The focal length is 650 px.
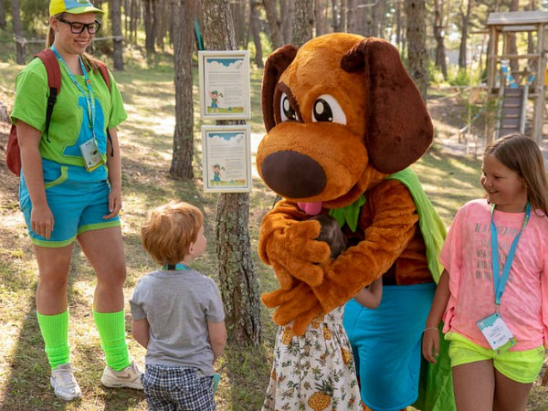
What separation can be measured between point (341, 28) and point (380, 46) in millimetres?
28557

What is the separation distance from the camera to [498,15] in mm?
16203

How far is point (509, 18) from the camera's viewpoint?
52.2 feet

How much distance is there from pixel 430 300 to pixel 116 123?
179cm

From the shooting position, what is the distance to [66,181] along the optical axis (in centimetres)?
311

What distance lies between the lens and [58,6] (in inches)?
118

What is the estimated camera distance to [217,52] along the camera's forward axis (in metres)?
3.48

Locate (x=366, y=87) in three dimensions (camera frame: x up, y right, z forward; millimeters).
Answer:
(466, 365, 2561)

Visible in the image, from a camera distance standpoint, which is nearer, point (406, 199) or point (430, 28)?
point (406, 199)

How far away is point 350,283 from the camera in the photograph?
2.48 m

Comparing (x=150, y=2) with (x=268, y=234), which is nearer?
(x=268, y=234)

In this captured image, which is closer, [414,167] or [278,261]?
[278,261]

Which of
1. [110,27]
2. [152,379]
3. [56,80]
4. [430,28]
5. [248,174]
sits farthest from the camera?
[430,28]

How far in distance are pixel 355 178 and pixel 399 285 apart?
1.81ft

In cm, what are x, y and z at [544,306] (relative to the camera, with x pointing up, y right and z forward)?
(-39, 104, 249)

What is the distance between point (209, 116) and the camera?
3578 millimetres

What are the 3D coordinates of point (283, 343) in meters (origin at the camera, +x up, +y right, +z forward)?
(-0.55, 0.04, 2.60)

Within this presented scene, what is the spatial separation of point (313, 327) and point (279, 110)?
95 cm

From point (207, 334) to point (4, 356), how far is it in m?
1.78

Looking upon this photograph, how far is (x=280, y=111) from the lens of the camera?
283cm

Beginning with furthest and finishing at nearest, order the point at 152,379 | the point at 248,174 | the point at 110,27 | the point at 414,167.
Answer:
1. the point at 110,27
2. the point at 414,167
3. the point at 248,174
4. the point at 152,379

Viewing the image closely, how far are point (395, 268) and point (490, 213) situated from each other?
1.55 ft

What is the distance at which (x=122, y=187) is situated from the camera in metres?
7.77
